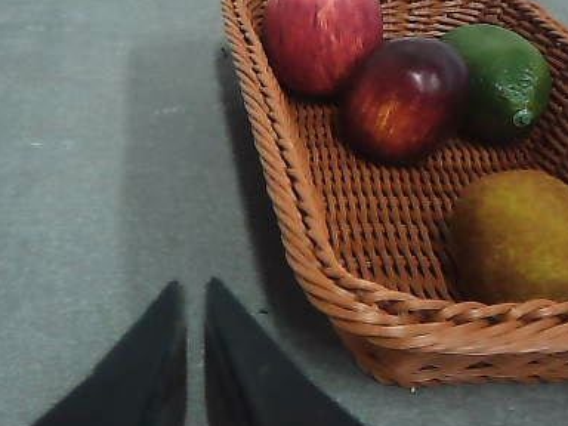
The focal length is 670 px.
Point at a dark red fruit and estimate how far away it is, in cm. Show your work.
Location: (406, 96)
Edge pixels: (376, 161), (436, 40)
Apparent size = sqrt((436 - 376)**2 + (161 - 40)**2) = 135 px
Actual size ~ 6.7 cm
Distance from the camera = focal length * actual size / apparent size = 670 * 6.7 / 135 = 33.3 cm
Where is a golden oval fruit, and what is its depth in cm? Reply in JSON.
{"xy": [539, 237], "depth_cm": 24.3}
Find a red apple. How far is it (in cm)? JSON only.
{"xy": [321, 27], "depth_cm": 36.5}
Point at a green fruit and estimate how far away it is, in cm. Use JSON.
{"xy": [499, 79], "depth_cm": 34.7}
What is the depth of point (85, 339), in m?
0.26
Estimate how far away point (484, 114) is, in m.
0.35
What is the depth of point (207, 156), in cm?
36.5
